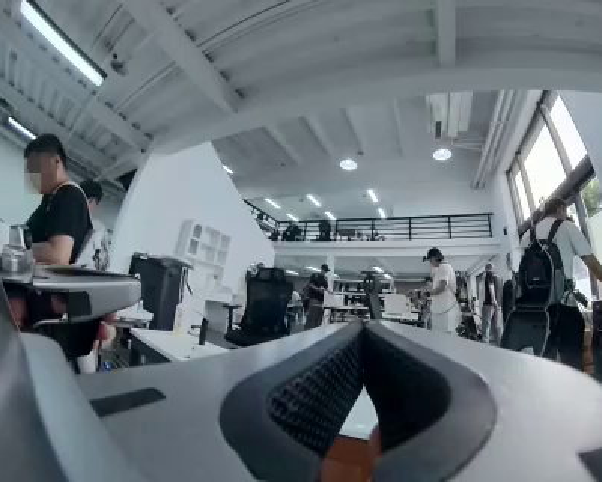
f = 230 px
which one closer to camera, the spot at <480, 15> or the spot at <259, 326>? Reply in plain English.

Should be the spot at <480, 15>.

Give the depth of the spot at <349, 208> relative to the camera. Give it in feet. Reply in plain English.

It's about 25.3 feet away.

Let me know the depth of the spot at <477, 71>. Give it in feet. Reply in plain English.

The camera is 3.2 feet from the spot at <477, 71>.

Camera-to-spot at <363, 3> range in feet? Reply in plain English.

It's 3.3 feet away.

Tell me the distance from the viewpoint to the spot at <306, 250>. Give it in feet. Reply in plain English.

Its depth is about 26.2 feet.

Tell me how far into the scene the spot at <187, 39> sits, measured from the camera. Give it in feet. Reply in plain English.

Around 4.8 feet.

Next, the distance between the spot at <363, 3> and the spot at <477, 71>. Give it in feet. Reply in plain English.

I get 3.0 feet.

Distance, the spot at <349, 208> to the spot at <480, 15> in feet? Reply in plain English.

About 22.9 feet apart.

